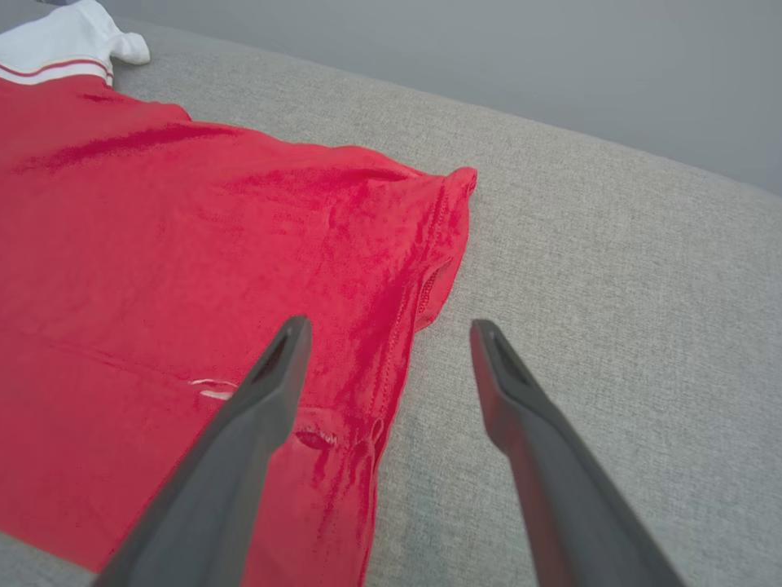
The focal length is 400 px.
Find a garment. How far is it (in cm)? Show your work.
Pixel: (98, 244)
Edge pixels: (43, 550), (179, 106)
Span in the image = sqrt((179 - 43)**2 + (550 - 106)**2) = 464 px
Actual span ~ 24.7 cm
Depth = focal length * actual span / span in the image = 400 * 24.7 / 464 = 21.3 cm
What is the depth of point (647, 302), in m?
0.225
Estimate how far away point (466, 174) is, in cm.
23.6
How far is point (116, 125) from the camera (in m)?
0.248
